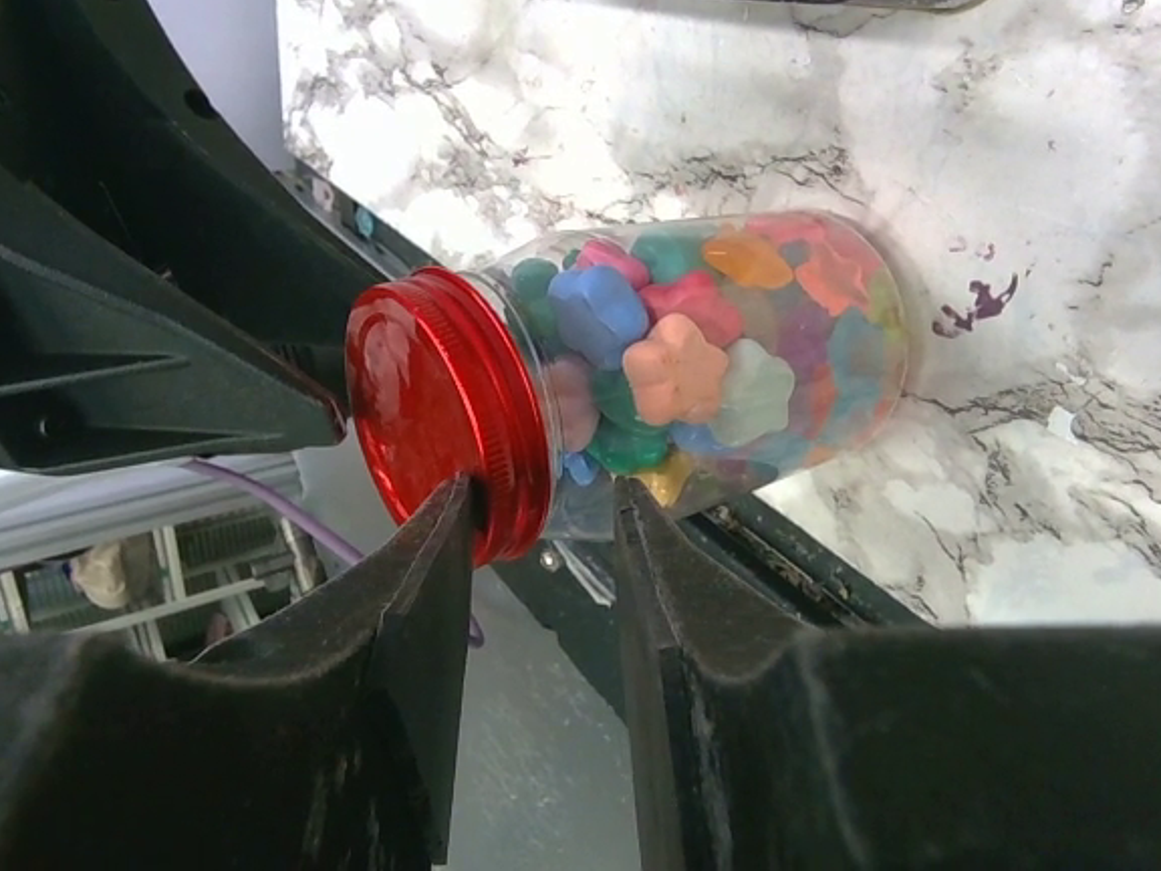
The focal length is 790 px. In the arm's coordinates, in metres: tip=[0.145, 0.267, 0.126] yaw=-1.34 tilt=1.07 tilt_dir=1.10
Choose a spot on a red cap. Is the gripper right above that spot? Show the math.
Red cap: at (440, 382)
Going straight down, the gripper lands at: (604, 481)
Error right in the image ≈ -0.014 m
Error up in the image ≈ 0.022 m
Image right, in the arm's axes = (cos(yaw), sin(yaw)) = (cos(-1.34), sin(-1.34)) = (0.229, -0.973)
Image up, in the arm's axes = (-sin(yaw), cos(yaw)) = (0.973, 0.229)
Move = error right × image right + error up × image up = -0.014 × (0.229, -0.973) + 0.022 × (0.973, 0.229) = (0.018, 0.019) m
New position = tip + move = (0.145, 0.267) + (0.018, 0.019) = (0.163, 0.286) m
Length of the move = √(0.018² + 0.019²) = 0.026 m
Lined up (within 0.02 m)? 0.026 ≥ 0.02, so no
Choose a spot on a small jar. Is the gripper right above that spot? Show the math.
Small jar: at (704, 357)
Going straight down, the gripper lands at: (604, 481)
Error right in the image ≈ 0.000 m
Error up in the image ≈ 0.022 m
Image right, in the arm's axes = (cos(yaw), sin(yaw)) = (cos(-1.34), sin(-1.34)) = (0.229, -0.973)
Image up, in the arm's axes = (-sin(yaw), cos(yaw)) = (0.973, 0.229)
Move = error right × image right + error up × image up = 0.000 × (0.229, -0.973) + 0.022 × (0.973, 0.229) = (0.021, 0.005) m
New position = tip + move = (0.145, 0.267) + (0.021, 0.005) = (0.166, 0.272) m
Length of the move = √(0.021² + 0.005²) = 0.022 m
Lined up (within 0.02 m)? 0.022 ≥ 0.02, so no
